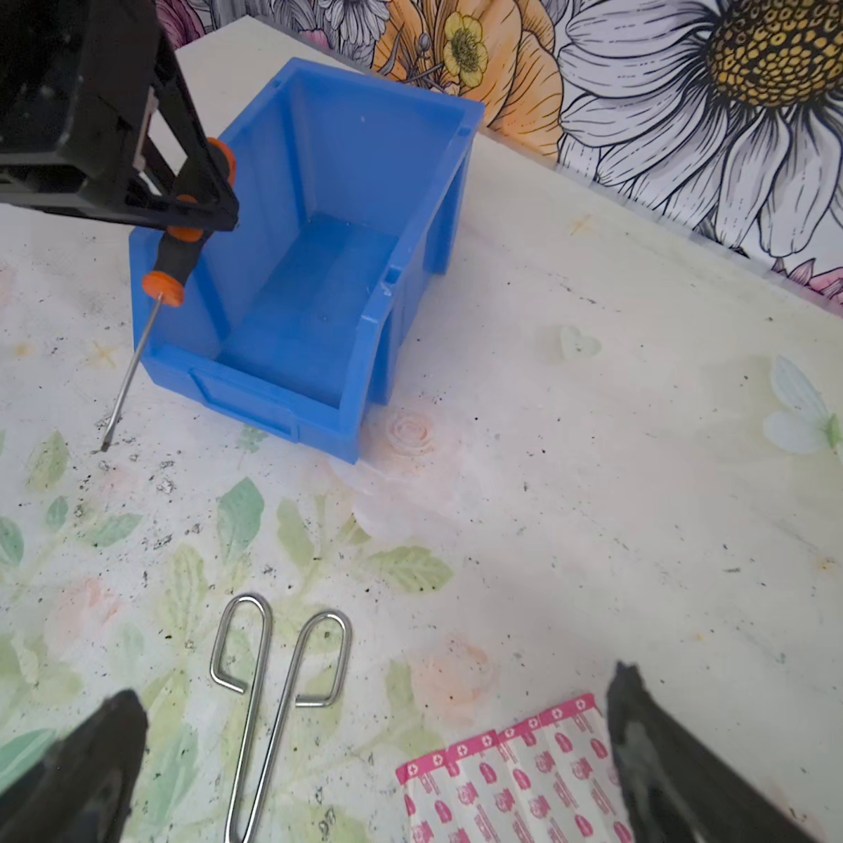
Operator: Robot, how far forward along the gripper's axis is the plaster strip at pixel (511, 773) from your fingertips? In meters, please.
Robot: 0.085 meters.
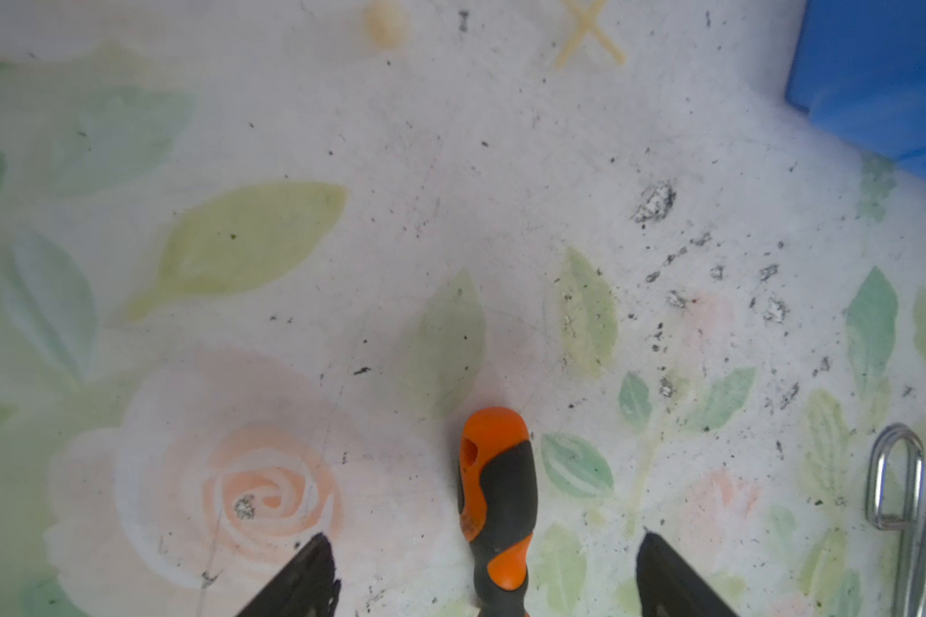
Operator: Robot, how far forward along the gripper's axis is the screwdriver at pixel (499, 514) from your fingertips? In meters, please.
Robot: 0.021 meters.
